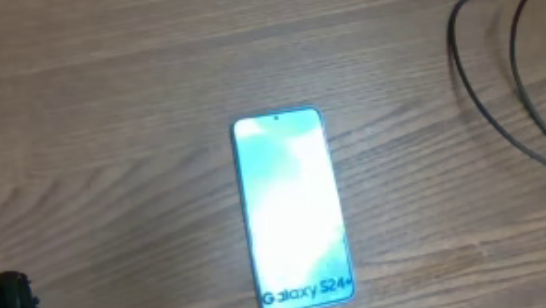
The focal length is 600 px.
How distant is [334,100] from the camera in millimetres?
514

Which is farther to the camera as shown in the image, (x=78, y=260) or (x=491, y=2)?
(x=491, y=2)

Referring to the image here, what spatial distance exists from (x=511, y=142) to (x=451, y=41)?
0.348ft

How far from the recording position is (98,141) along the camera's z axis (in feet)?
1.63

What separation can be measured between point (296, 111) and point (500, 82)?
0.19 metres

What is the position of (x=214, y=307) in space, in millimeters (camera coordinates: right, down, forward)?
(-43, 116, 480)

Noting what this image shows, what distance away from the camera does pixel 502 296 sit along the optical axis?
494 millimetres

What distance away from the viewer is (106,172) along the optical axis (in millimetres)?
493

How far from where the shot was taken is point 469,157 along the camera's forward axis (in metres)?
0.51

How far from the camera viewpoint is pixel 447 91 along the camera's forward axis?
0.52 meters

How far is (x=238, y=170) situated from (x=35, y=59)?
0.624 ft

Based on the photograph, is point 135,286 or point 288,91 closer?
point 135,286

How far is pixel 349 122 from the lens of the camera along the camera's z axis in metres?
0.51

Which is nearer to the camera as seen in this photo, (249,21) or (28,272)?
(28,272)

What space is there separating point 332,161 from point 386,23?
0.449 ft

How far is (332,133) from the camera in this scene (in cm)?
50.9

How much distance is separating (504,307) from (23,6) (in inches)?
18.59

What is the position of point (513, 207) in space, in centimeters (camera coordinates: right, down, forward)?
(20.8, 4.6, 50.7)

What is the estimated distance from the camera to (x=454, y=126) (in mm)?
516

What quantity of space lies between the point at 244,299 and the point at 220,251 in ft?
0.14

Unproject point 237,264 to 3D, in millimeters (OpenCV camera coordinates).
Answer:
(-27, 86, 486)
